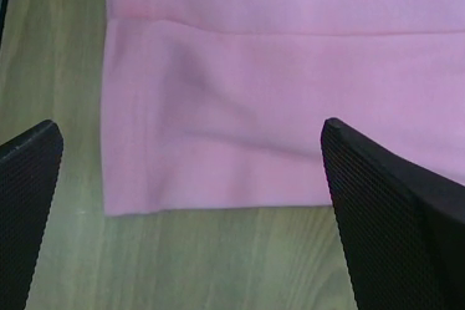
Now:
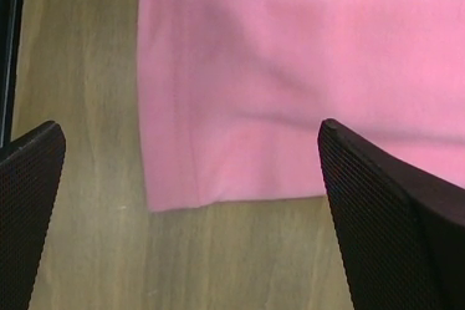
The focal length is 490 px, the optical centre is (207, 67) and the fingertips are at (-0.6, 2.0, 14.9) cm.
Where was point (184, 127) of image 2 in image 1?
[140, 142]
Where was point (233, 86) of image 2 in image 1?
[185, 107]
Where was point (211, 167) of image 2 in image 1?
[163, 178]
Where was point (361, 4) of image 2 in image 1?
[308, 42]
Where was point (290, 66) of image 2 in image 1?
[239, 92]
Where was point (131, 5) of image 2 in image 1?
[99, 34]
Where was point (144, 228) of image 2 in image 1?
[100, 231]
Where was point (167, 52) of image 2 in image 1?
[128, 76]
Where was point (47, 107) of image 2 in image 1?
[20, 119]
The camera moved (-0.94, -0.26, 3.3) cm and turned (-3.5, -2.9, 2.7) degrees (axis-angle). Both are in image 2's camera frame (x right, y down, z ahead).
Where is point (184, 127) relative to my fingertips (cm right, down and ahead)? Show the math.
Same point in image 1: (140, 142)
Lens distortion: small
With the camera's turn undone = (140, 142) rotated by (3.5, 2.9, -2.7) degrees = (168, 114)
Shift in x = 168 - 184 = -16 px
Pixels from centre = 168 - 207 = -39 px
Depth = (focal length * move right - pixels from centre * move ahead) / shift = (490 * (-0.94) - (-39) * 3.3) / (-16) = (-460.6 - (-128.7)) / (-16) = -331.9 / (-16) = 20.7 cm
Right of the camera = (x - centre x) * depth / focal length = (184 - 207) * 20.7 / 490 = -1.0 cm
Down from the camera = (y - centre y) * depth / focal length = (127 - 67) * 20.7 / 490 = 2.5 cm
From the fingertips = (right, down, depth) - fingertips = (-1.0, 2.5, 20.7) - (-0.6, 2.0, 14.9) = (-0.4, 0.5, 5.8) cm
Between the fingers? no
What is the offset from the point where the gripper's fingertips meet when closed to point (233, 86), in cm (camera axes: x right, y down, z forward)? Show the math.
Same point in image 1: (185, 107)
Lens distortion: small
With the camera's turn undone = (185, 107) rotated by (3.5, 2.9, -2.7) degrees = (211, 77)
Shift in x = 211 - 233 = -22 px
Pixels from centre = 211 - 207 = 4 px
Depth = (focal length * move right - pixels from centre * move ahead) / shift = (490 * (-0.94) - 4 * 3.3) / (-22) = (-460.6 - 13.2) / (-22) = -473.8 / (-22) = 21.5 cm
Right of the camera = (x - centre x) * depth / focal length = (233 - 207) * 21.5 / 490 = 1.1 cm
Down from the camera = (y - centre y) * depth / focal length = (86 - 67) * 21.5 / 490 = 0.8 cm
From the fingertips = (right, down, depth) - fingertips = (1.1, 0.8, 21.5) - (-0.6, 2.0, 14.9) = (1.7, -1.2, 6.6) cm
Between the fingers? no
